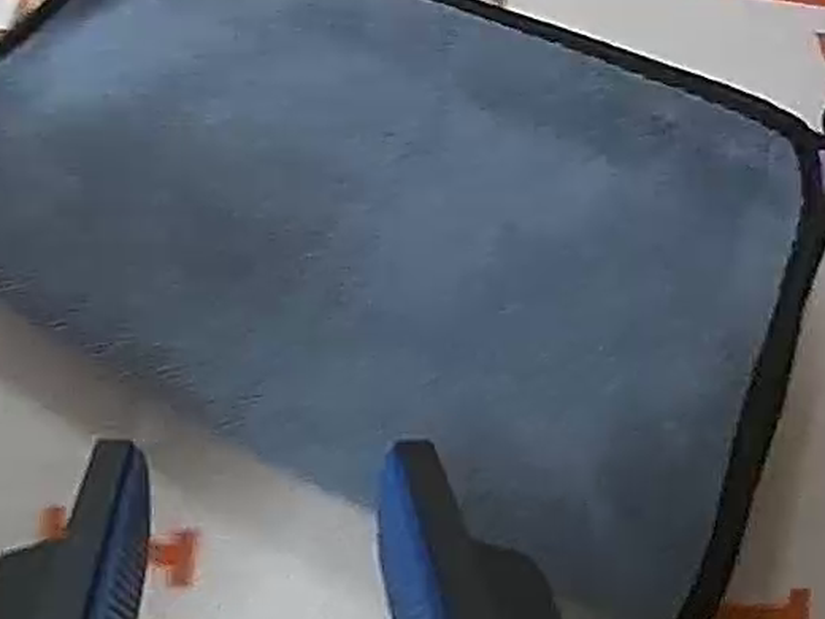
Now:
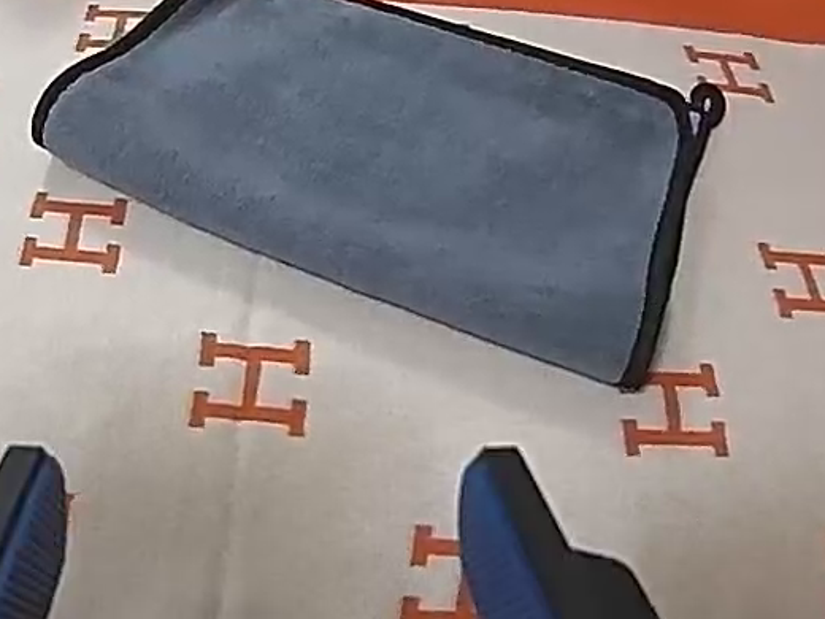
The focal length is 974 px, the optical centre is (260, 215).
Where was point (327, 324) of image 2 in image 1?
[228, 508]
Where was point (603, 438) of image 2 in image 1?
out of view
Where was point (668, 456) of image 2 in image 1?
out of view
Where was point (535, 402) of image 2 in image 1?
out of view
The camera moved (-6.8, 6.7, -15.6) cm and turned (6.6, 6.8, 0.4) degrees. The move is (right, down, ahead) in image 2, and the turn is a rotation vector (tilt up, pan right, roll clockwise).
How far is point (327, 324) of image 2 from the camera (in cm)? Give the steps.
In image 1: (228, 508)
Lens distortion: too large to triangulate
Estimated depth ≈ 40.8 cm
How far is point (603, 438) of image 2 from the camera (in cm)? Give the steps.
In image 1: out of view, so can't triangulate
Estimated depth ≈ 36.7 cm
